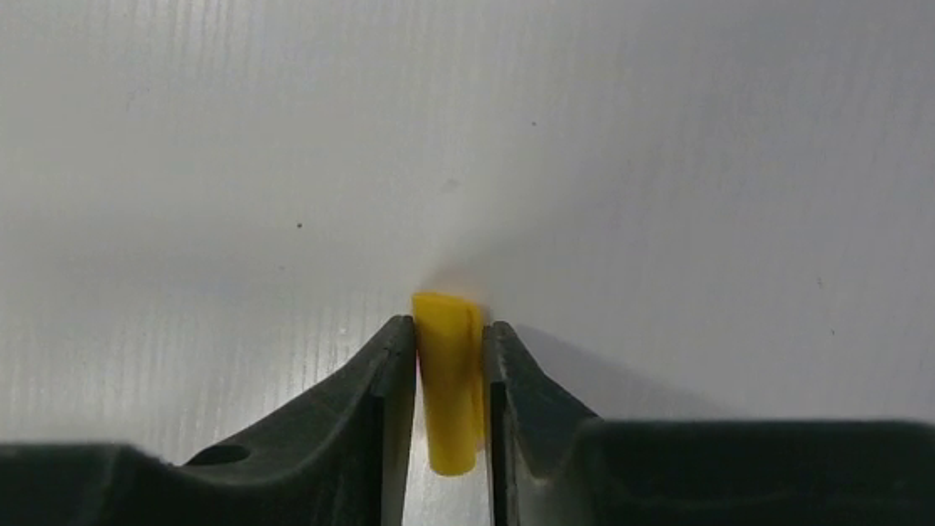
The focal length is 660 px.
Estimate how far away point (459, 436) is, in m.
0.153
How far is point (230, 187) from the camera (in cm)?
15.6
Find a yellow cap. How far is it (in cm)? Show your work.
Position in the image: (450, 390)
Endpoints: (448, 294), (451, 475)
Apparent size = sqrt((451 - 448)^2 + (475 - 294)^2) = 181 px
True size ≈ 4.3 cm
Depth = focal length * true size / apparent size = 660 * 4.3 / 181 = 15.7 cm
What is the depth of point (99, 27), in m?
0.155
